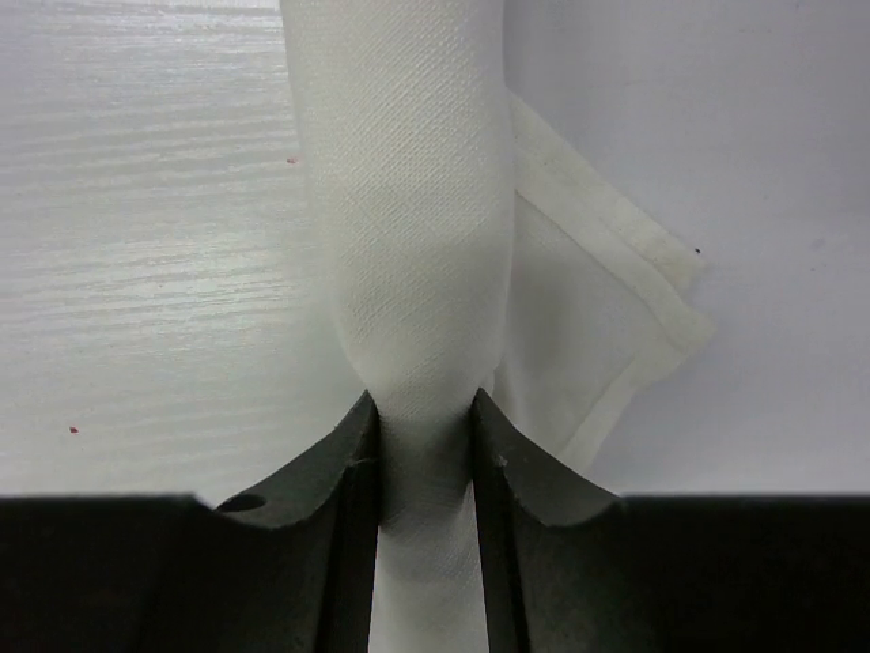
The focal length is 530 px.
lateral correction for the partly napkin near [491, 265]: right
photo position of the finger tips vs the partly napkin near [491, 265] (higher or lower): lower
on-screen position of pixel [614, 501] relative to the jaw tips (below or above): below
